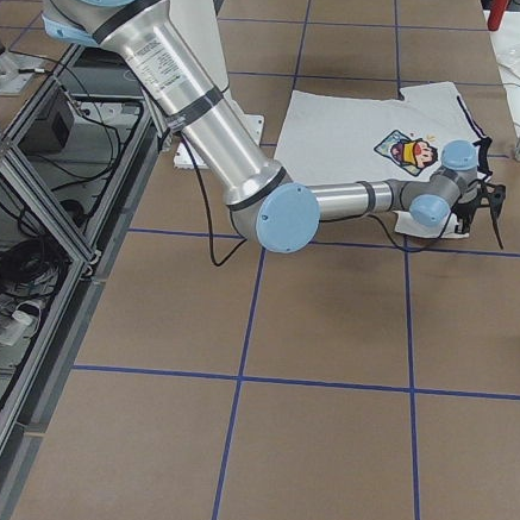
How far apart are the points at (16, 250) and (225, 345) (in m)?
1.580
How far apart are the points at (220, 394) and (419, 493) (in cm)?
47.2
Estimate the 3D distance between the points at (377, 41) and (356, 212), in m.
1.201
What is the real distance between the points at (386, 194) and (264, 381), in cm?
51.6
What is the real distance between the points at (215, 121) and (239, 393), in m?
0.623
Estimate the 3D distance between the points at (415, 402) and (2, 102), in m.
1.799
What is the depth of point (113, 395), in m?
1.002
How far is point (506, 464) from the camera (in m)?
0.915
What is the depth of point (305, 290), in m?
1.156
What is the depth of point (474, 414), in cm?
97.7
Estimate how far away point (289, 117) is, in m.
1.557
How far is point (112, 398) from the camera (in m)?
0.998
